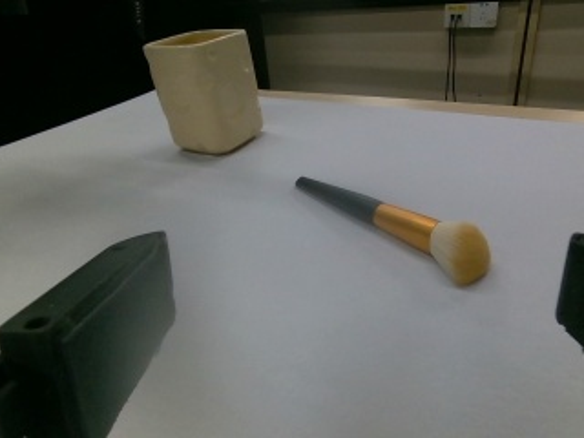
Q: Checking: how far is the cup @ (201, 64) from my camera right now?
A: 35.5 centimetres
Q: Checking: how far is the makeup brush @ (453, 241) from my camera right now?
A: 21.5 centimetres
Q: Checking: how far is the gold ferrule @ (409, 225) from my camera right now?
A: 24.3 centimetres
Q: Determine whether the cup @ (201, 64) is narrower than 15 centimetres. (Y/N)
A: Y
